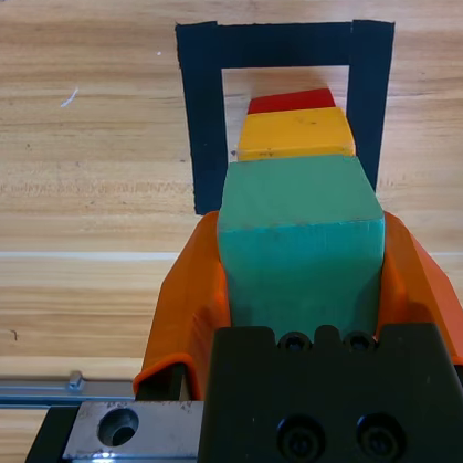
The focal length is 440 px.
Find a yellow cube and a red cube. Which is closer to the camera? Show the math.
Yellow cube: at (294, 134), depth ≈ 15.2 cm
Red cube: at (293, 101), depth ≈ 20.9 cm
Depths: 15.2 < 20.9
Answer: yellow cube
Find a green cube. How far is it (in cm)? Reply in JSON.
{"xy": [300, 253], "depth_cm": 11.0}
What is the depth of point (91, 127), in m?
0.229
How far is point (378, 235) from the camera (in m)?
0.109
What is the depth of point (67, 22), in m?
0.204
